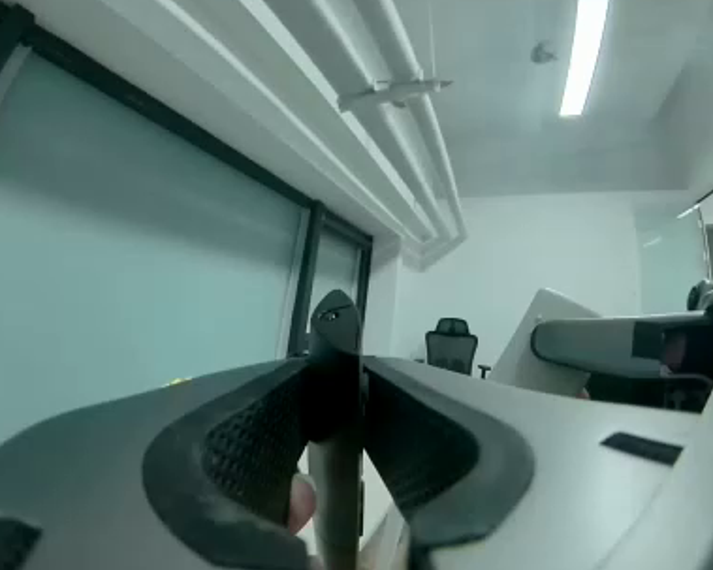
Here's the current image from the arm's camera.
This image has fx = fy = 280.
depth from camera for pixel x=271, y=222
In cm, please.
Somewhere near 149.2 cm.
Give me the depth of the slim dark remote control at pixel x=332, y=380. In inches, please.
Approximately 4.0 in.
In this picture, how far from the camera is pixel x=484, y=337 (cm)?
295.8 cm.
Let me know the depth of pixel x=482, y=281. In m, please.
Around 3.007 m.
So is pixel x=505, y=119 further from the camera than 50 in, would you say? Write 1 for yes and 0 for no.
1
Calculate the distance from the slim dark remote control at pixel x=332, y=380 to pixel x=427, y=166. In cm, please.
They're about 250.2 cm apart.
